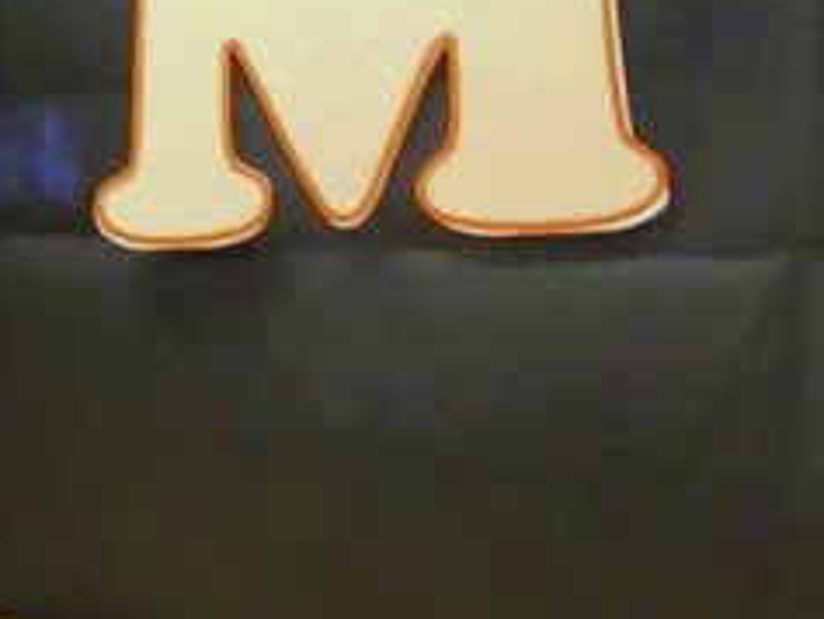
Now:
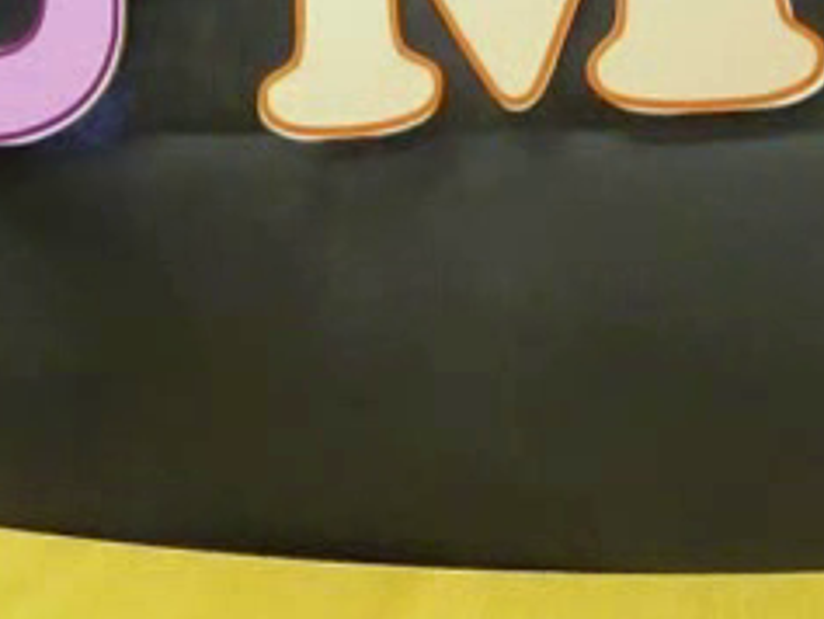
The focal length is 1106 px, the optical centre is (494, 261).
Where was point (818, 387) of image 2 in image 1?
[648, 514]
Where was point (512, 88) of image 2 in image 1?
[341, 205]
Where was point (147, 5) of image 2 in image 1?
[0, 104]
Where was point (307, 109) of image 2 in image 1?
[141, 218]
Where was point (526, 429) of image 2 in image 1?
[353, 541]
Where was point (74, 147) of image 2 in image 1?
out of view
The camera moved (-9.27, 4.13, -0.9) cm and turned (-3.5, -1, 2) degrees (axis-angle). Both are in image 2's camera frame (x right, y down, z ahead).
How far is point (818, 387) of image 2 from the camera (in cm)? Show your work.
In image 1: (648, 514)
Lens distortion: too large to triangulate
Estimated depth: about 67.2 cm
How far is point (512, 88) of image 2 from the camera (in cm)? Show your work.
In image 1: (341, 205)
Lens distortion: too large to triangulate
Estimated depth: about 66.6 cm
